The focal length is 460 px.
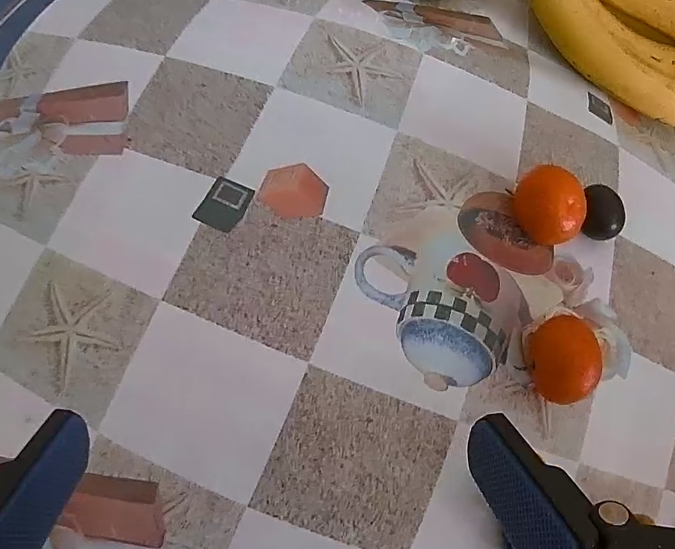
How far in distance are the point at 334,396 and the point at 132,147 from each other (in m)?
0.152

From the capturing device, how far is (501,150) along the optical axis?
228 millimetres

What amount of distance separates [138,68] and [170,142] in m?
0.059

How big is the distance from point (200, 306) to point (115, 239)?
0.171 feet

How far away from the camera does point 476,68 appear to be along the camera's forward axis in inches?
9.73

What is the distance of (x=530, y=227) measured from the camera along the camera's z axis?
198mm

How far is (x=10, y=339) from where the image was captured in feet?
0.539

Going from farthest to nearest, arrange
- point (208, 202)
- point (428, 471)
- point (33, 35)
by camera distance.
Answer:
point (33, 35) > point (208, 202) > point (428, 471)

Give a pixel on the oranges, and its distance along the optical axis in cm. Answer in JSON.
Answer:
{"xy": [550, 206], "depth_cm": 18.8}

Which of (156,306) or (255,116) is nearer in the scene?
(156,306)

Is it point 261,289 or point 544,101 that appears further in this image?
point 544,101

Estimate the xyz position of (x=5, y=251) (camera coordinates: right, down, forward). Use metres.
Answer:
(-0.159, -0.012, 0.178)

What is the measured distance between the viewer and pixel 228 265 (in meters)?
0.190

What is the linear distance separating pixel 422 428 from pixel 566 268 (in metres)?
0.109

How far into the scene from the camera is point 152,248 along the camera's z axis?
18.8cm

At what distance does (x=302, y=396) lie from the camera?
0.175 metres

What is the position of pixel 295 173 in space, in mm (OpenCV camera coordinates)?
(-19, -47, 209)

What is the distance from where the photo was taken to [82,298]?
6.94 inches
